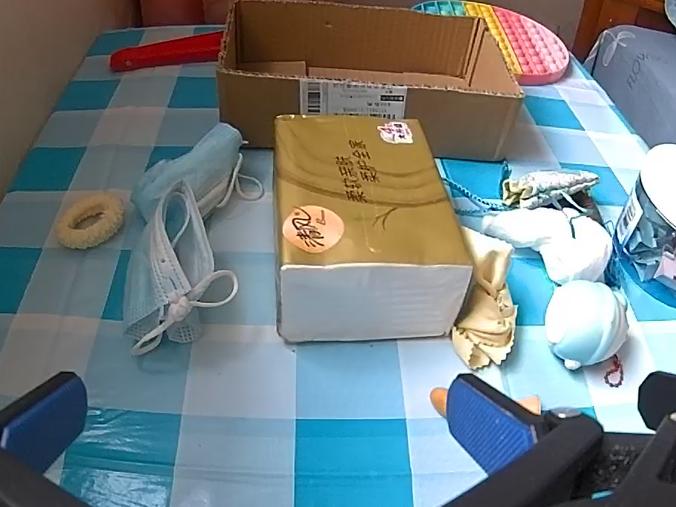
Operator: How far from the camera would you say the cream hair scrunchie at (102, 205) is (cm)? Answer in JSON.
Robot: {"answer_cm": 36}
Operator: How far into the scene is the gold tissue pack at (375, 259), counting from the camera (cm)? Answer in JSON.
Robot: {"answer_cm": 26}
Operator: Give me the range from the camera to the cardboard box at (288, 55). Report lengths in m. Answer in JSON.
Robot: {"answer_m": 0.49}
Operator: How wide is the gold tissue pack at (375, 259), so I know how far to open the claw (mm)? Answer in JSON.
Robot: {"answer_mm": 94}
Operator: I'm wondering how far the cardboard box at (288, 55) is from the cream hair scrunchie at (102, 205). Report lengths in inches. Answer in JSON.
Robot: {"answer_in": 9}
